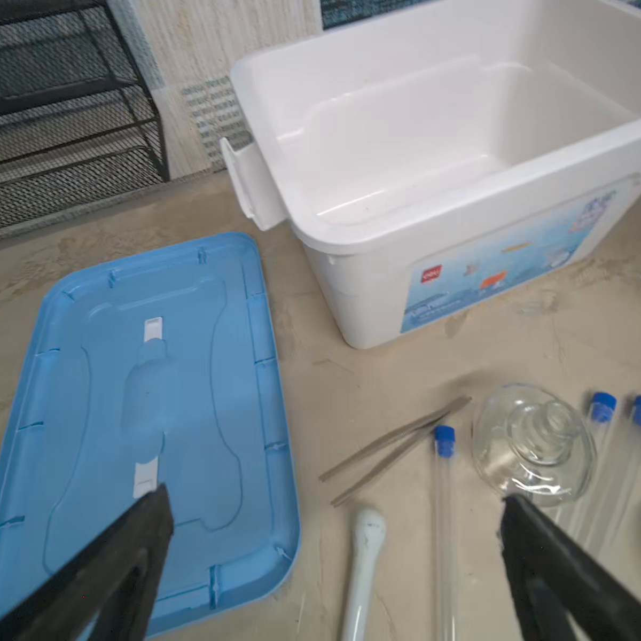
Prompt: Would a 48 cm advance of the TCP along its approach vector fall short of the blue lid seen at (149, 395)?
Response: No

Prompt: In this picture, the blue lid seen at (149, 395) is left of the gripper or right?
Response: left

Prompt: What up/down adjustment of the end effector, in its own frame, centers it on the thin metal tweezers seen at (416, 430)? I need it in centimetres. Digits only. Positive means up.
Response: -13

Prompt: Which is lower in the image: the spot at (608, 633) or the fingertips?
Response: The spot at (608, 633)

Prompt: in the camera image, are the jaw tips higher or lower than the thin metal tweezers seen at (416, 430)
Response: Lower

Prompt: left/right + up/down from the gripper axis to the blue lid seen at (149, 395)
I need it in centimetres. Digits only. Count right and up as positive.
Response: -17, -13

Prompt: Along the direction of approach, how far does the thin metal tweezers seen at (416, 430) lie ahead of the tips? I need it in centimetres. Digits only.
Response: 16

